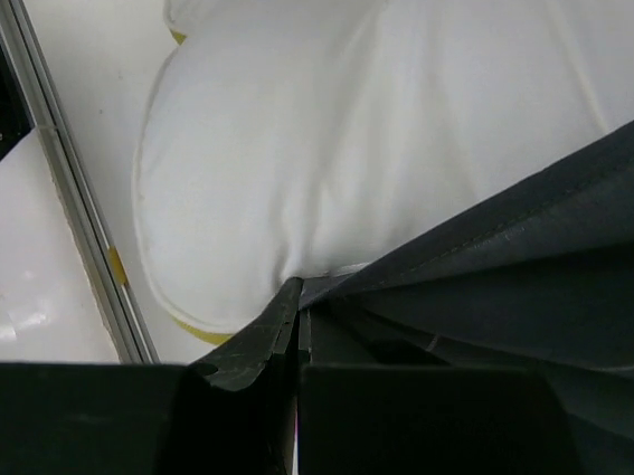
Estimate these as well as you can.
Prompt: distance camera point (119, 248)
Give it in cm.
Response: 41.2 centimeters.

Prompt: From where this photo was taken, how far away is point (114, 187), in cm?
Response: 41.0 centimeters.

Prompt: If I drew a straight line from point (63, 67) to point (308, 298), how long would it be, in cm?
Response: 44.0 centimeters.

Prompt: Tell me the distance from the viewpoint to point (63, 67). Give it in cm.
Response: 43.1 centimeters.

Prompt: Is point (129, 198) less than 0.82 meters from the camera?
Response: Yes.

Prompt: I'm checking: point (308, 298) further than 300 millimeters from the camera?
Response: No.

